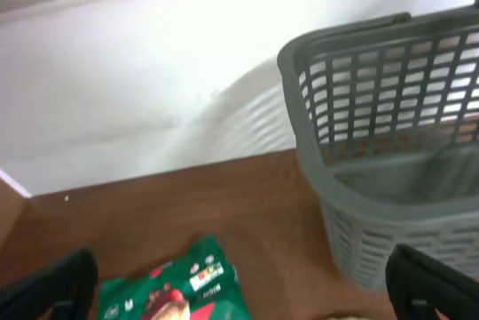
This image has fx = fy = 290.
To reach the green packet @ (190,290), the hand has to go left.
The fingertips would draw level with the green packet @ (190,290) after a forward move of 8.0 inches.
